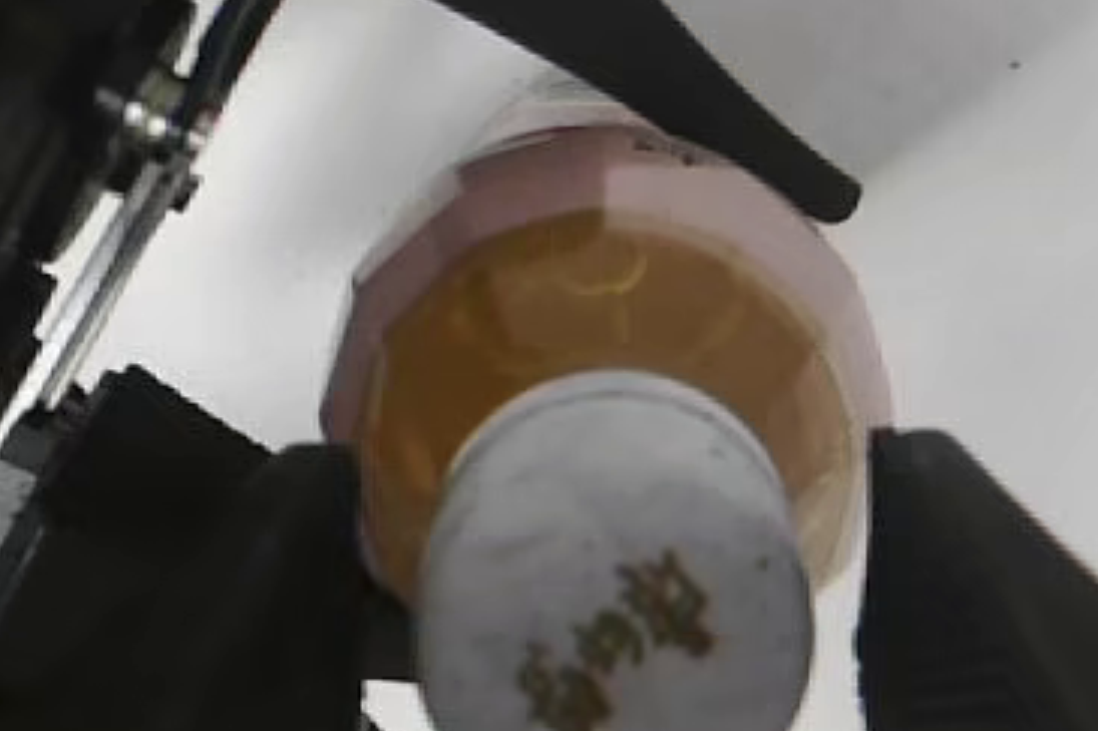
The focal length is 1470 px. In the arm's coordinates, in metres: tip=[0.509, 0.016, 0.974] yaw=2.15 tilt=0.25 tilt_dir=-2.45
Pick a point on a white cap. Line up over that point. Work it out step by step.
White cap: pixel (615, 612)
Going straight down, the gripper lands at: (615, 550)
Error right in the image ~ 0.000 m
Error up in the image ~ 0.005 m, ignoring height (the point only appears below the landing spot because of the viewpoint)
Image right, in the arm's axes = (cos(yaw), sin(yaw)) = (cos(2.15), sin(2.15)) = (-0.547, 0.837)
Image up, in the arm's axes = (-sin(yaw), cos(yaw)) = (-0.837, -0.547)
Move = error right * image right + error up * image up = 0.000 * (-0.547, 0.837) + 0.005 * (-0.837, -0.547) = (-0.004, -0.003) m
Goal = tip + move = (0.509, 0.016) + (-0.004, -0.003) = (0.505, 0.013) m
Distance to move = sqrt((-0.004)**2 + (-0.003)**2) = 0.005 m
Lined up before moving (within 0.02 m)? 0.005 < 0.02, so yes
